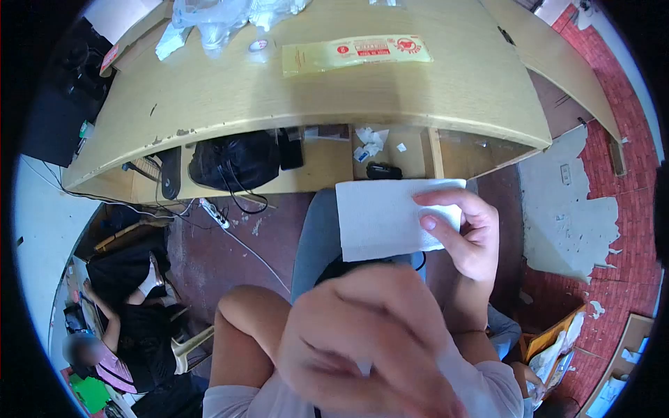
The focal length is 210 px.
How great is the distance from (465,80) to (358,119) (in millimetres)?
168

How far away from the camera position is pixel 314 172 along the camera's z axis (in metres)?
0.703

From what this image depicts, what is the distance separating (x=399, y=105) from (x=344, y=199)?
13.1 cm

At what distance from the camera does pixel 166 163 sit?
66.0 cm

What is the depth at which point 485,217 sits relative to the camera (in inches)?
6.83

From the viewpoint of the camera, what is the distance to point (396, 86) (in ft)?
0.713

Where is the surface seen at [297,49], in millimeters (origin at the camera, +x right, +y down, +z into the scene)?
(-61, -215, 213)

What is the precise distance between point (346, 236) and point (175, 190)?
33.48 inches

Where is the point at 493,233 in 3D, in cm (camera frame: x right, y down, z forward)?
(15.1, 1.9, 17.7)

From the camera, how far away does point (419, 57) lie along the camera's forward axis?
215 mm

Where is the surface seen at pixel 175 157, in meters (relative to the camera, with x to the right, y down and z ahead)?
(-0.709, -0.237, 0.671)

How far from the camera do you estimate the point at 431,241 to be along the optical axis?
198 mm

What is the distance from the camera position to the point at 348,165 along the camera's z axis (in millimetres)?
693

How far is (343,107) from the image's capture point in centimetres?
22.3

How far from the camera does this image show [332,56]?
213 millimetres

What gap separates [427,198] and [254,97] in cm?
22.8
